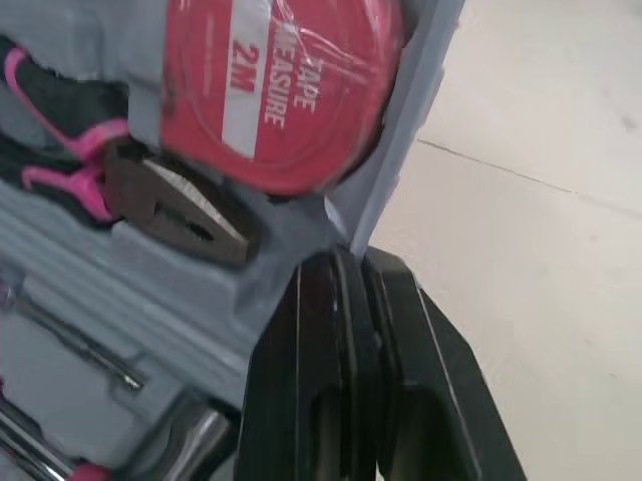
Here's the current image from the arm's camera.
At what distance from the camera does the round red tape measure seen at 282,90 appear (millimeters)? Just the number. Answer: 75
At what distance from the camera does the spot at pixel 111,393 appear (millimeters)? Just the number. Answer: 119
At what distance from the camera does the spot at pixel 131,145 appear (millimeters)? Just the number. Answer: 108
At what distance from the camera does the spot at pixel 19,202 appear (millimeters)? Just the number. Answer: 140
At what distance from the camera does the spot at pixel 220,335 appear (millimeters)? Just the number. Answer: 122
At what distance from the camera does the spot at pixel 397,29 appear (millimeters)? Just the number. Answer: 68
